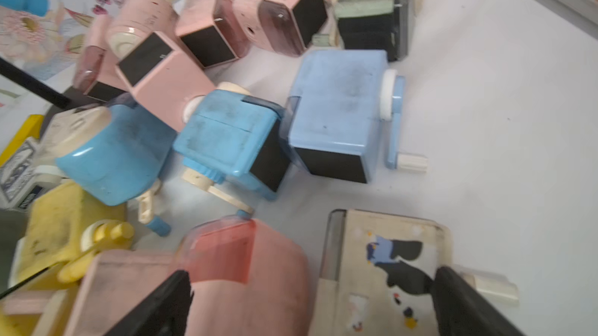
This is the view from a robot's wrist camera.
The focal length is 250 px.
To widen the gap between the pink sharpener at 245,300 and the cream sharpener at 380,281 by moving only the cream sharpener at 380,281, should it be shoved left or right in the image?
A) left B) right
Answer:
B
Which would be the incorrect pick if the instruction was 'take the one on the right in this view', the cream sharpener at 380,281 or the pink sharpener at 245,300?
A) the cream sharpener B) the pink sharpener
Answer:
B
